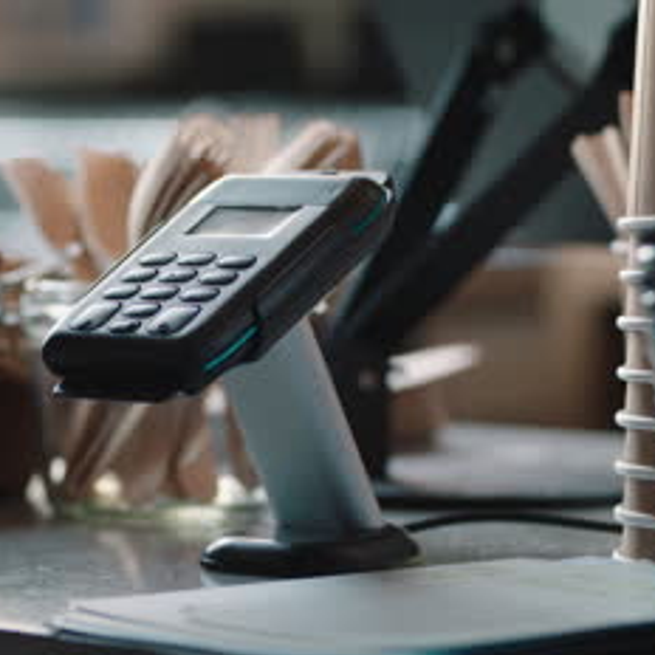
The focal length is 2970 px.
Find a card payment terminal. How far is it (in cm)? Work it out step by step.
Position in the image: (255, 348)
Opposite edges: (199, 196), (323, 571)
Span in pixels = sqrt((323 - 199)^2 + (571 - 196)^2) = 395 px
Physical span ≈ 16.9 cm
Distance = focal length * physical span / span in pixels = 2970 * 16.9 / 395 = 127.1 cm
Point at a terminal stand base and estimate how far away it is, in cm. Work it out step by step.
Position in the image: (311, 554)
Opposite edges: (201, 560), (419, 551)
Span in pixels = sqrt((419 - 201)^2 + (560 - 551)^2) = 218 px
Physical span ≈ 9.8 cm
Distance = focal length * physical span / span in pixels = 2970 * 9.8 / 218 = 133.5 cm
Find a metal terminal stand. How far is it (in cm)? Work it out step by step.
Position in the image: (306, 472)
Opposite edges: (275, 345), (328, 571)
Span in pixels = sqrt((328 - 275)^2 + (571 - 345)^2) = 232 px
Physical span ≈ 10.5 cm
Distance = focal length * physical span / span in pixels = 2970 * 10.5 / 232 = 134.4 cm
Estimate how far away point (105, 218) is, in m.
1.579
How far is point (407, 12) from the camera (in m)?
1.895
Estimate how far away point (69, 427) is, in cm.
162.2
